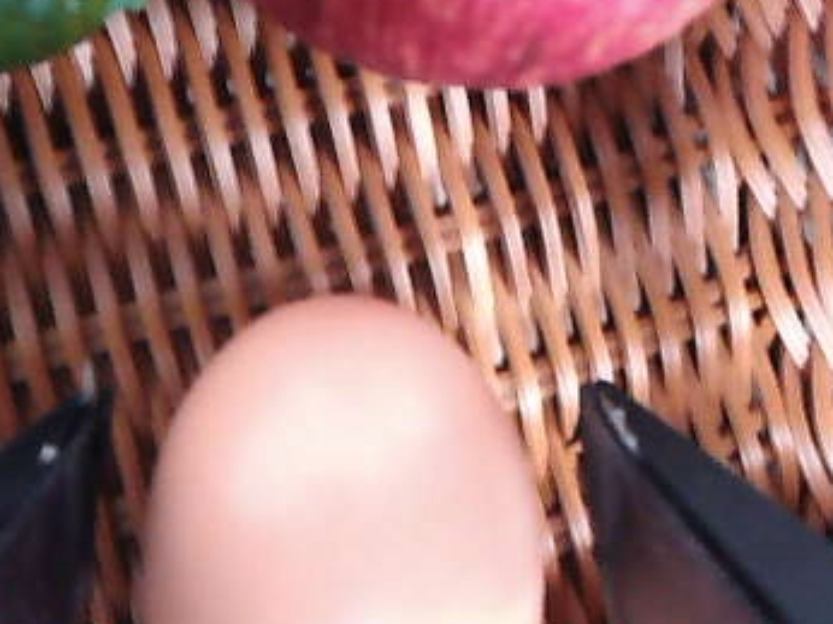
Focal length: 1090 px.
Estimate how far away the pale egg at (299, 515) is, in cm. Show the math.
Physical span ≈ 4.1 cm
Opposite edges: (150, 515), (542, 515)
Apparent span = 542 − 150 = 392 px
Depth = focal length × physical span / apparent span = 1090 × 4.1 / 392 = 11.4 cm
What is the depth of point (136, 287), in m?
0.140
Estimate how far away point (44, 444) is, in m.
0.108
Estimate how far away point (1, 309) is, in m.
0.141
